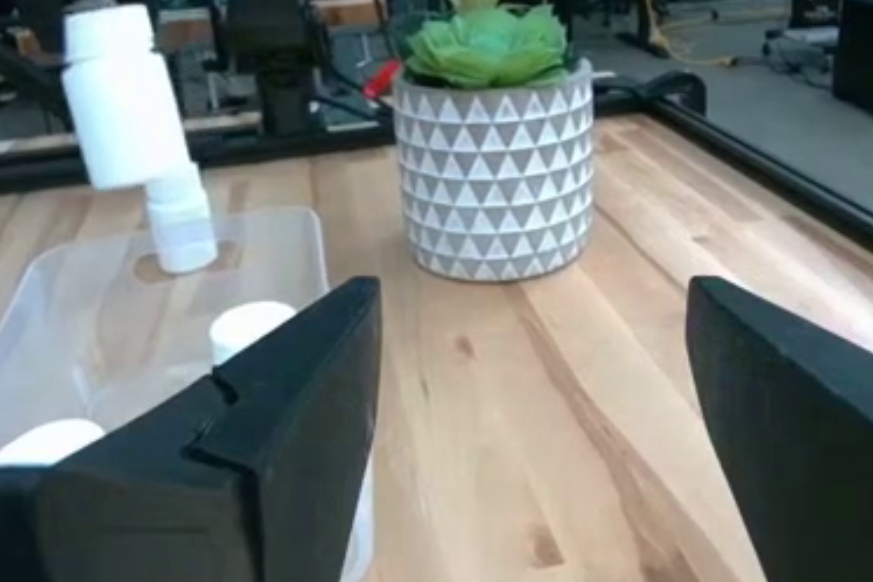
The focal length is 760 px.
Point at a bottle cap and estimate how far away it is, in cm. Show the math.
Location: (113, 29)
Endpoints: (63, 39), (150, 25)
Apparent span = sqrt((150 - 63)**2 + (39 - 25)**2) = 88 px
Real span ~ 3.2 cm
Distance = focal length * real span / apparent span = 760 * 3.2 / 88 = 27.6 cm
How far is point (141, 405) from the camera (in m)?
0.389
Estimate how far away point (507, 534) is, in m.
0.299
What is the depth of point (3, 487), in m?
0.035
